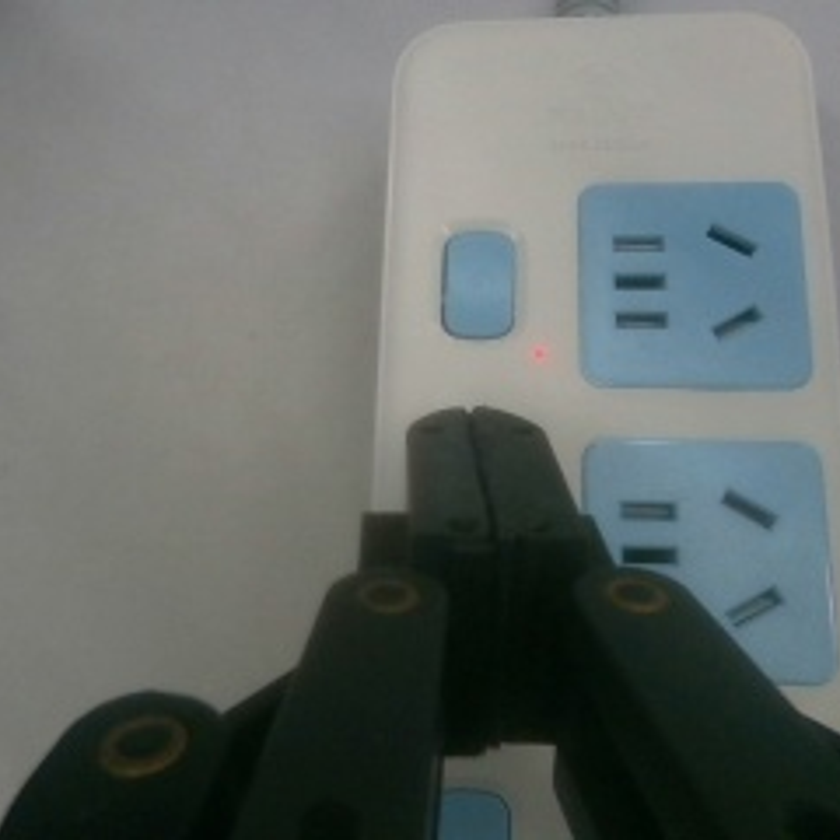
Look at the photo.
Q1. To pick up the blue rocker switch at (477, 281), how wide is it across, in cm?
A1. ~1.1 centimeters

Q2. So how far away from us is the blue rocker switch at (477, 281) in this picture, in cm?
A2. ~12.0 centimeters

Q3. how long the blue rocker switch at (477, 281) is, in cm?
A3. ~1.7 centimeters

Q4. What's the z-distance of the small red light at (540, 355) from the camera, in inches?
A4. ~4.6 inches

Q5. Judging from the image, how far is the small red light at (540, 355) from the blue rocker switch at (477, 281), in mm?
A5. ~15 millimeters

